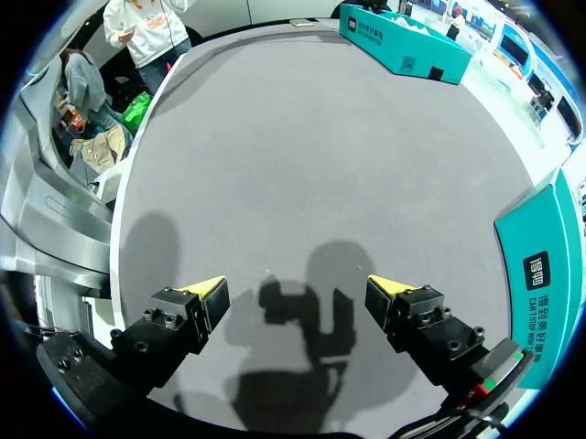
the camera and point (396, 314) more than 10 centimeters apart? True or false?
False
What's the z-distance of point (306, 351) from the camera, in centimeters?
About 16.3 centimeters
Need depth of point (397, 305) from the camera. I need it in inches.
About 2.8 inches
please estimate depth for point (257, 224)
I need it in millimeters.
About 220 millimeters
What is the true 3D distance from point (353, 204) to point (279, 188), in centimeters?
About 9.2 centimeters
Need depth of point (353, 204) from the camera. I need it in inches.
About 8.8 inches
